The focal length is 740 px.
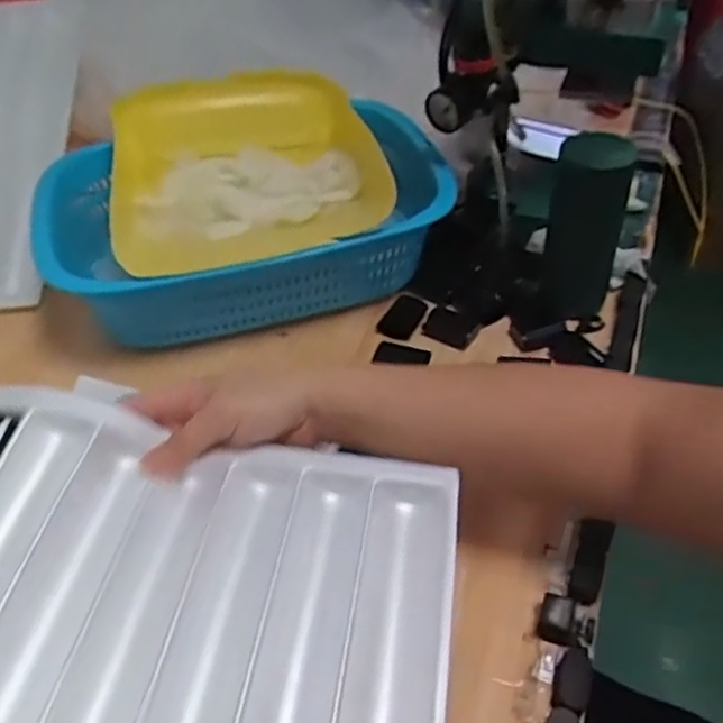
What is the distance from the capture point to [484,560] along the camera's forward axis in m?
0.521

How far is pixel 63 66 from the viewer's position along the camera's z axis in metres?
0.930

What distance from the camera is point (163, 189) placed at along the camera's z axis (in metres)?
0.776

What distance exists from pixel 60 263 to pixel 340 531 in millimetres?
353

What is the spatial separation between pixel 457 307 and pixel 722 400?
13.24 inches

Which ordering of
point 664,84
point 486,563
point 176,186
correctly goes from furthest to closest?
point 664,84
point 176,186
point 486,563

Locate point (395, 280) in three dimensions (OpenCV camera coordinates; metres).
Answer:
(0.033, -0.079, 0.715)

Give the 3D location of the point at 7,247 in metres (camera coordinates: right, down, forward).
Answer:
(-0.391, -0.126, 0.817)

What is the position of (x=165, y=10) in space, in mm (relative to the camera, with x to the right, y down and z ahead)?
(-299, -535, 1131)

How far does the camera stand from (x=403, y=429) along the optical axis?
470 mm

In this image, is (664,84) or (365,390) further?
(664,84)

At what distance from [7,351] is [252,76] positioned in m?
0.386

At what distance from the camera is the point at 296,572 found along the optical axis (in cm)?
45.7

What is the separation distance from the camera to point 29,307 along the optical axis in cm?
75.0

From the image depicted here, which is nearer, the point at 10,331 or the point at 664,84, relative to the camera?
the point at 10,331

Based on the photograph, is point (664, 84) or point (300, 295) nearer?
point (300, 295)

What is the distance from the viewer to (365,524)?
0.458 metres

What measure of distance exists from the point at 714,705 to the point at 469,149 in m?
0.910

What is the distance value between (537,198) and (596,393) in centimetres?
37.8

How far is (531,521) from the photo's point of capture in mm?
520

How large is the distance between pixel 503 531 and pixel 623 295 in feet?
0.969

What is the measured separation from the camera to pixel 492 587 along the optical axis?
0.504m

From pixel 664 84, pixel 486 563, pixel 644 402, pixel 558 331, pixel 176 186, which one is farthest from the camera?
pixel 664 84
